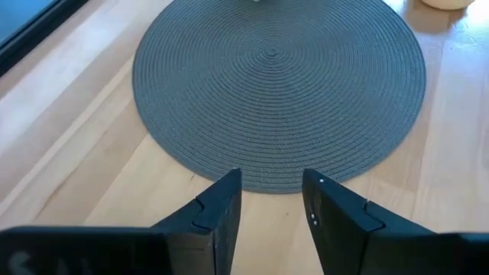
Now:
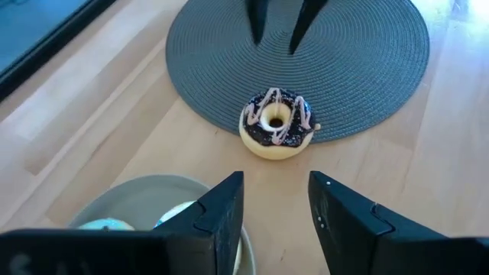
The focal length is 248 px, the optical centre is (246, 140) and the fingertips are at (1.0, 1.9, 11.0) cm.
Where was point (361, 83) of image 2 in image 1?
[354, 117]
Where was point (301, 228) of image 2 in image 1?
out of view
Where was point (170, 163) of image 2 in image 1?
[139, 213]
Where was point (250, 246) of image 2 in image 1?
out of view
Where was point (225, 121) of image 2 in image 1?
[200, 163]
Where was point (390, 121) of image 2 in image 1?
[387, 163]
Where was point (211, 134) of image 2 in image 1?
[185, 181]
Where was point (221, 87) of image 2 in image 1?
[195, 121]
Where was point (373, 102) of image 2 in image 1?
[367, 141]
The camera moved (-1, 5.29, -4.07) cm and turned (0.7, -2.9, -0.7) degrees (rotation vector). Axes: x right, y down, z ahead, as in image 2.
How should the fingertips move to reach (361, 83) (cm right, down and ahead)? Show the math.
Match in image 1: (354, 117)
Lens distortion: small
With the camera's turn undone = (354, 117) rotated by (-0.7, 2.9, 0.7) degrees = (369, 121)
Shift in y = 121 - 83 = 38 px
Pixels from centre = 121 - 140 = -19 px
Depth = (focal length × move down - pixels from centre × move ahead) / shift = (248 × 5.29 - (-19) × (-4.07)) / 38 = (1311.92 - 77.33) / 38 = 1234.59 / 38 = 32.5 cm
Right of the camera = (x - centre x) × depth / focal length = (361 - 246) × 32.5 / 248 = 15.1 cm
Down from the camera = (y - centre y) × depth / focal length = (83 - 140) × 32.5 / 248 = -7.5 cm
Offset = (right, down, depth) - fingertips = (15.1, -7.5, 32.5) - (1.0, 1.9, 11.0) = (14.1, -9.4, 21.5) cm
If I closed now, would that point be between the fingertips? no
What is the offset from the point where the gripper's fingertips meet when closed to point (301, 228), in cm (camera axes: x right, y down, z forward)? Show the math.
Match in image 1: out of view, so can't triangulate
Estimated depth ≈ 26.3 cm
Right of the camera = (x - centre x) × depth / focal length = (301 - 246) × 26.3 / 248 = 5.8 cm
Down from the camera = (y - centre y) × depth / focal length = (228 - 140) × 26.3 / 248 = 9.3 cm
Offset = (right, down, depth) - fingertips = (5.8, 9.3, 26.3) - (1.0, 1.9, 11.0) = (4.8, 7.4, 15.3) cm
If I closed now, would that point be between the fingertips? no
